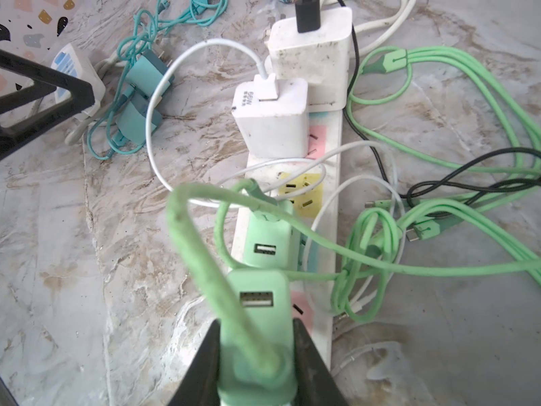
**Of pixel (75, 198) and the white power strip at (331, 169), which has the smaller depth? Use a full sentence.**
Between pixel (75, 198) and the white power strip at (331, 169), the lens is nearest to the white power strip at (331, 169).

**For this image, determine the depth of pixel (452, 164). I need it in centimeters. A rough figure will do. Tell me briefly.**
The camera sees pixel (452, 164) at a depth of 18 cm.

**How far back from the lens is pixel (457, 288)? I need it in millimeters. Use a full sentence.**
From the viewpoint of this photo, pixel (457, 288) is 162 mm away.

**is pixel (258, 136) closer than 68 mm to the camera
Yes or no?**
No.

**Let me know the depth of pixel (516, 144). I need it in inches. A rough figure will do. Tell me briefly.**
The depth of pixel (516, 144) is 7 in.

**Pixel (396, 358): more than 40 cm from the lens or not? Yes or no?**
No.

